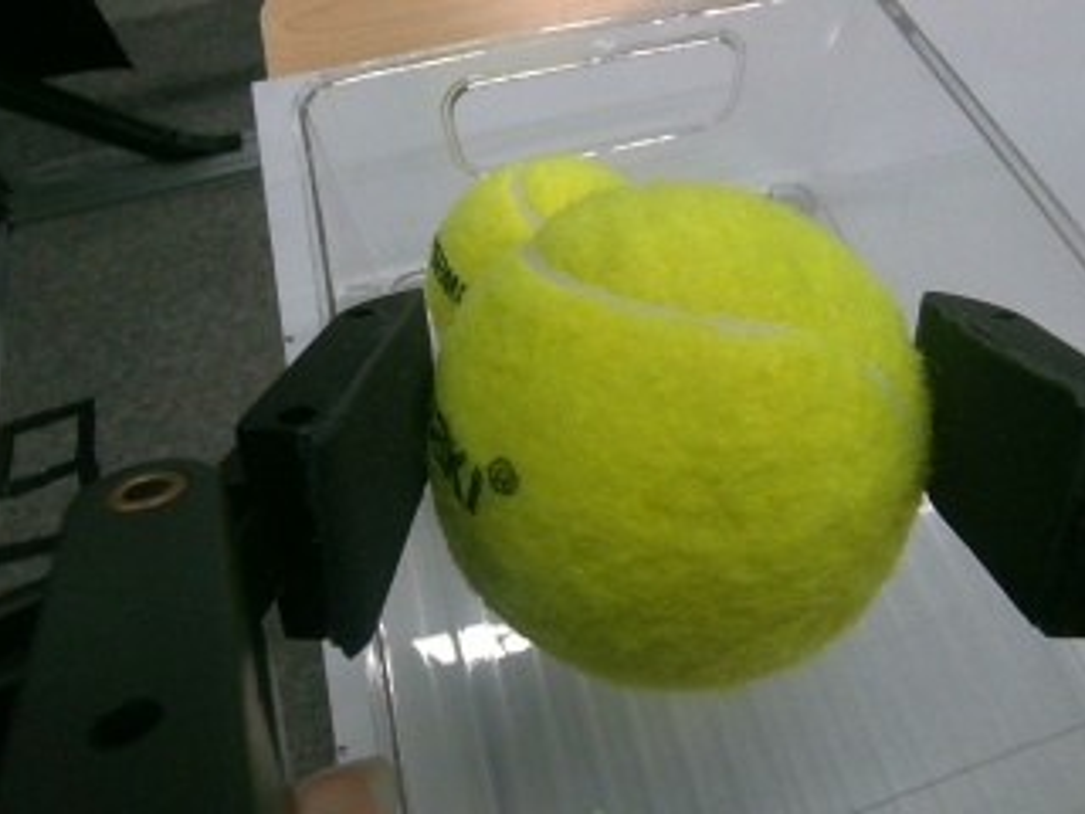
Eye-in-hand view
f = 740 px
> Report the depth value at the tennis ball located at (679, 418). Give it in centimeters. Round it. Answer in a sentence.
The tennis ball located at (679, 418) has a depth from the camera of 7 cm.
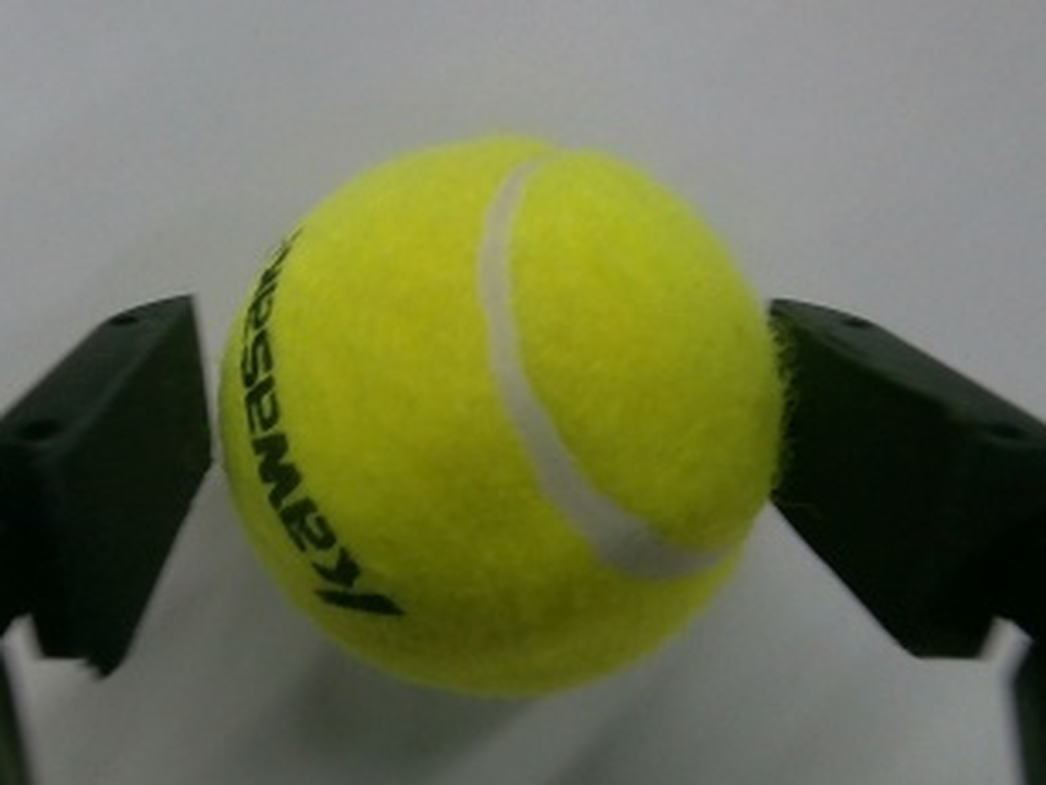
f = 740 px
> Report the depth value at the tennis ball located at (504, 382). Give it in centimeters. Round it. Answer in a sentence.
The tennis ball located at (504, 382) has a depth from the camera of 6 cm.
